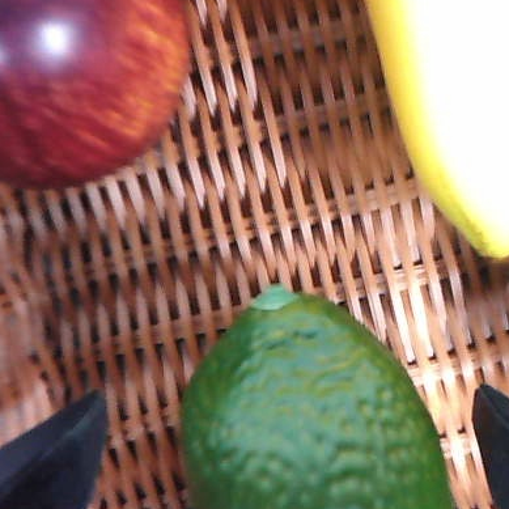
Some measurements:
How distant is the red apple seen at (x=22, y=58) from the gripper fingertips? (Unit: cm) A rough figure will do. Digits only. 8
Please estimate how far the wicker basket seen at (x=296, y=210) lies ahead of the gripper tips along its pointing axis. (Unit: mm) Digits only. 50
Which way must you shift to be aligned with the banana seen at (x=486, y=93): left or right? right
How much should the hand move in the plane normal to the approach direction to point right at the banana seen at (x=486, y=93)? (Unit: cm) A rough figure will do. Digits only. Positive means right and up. (4, 6)
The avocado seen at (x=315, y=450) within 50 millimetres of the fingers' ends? yes
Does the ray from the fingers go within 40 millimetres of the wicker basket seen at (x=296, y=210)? yes
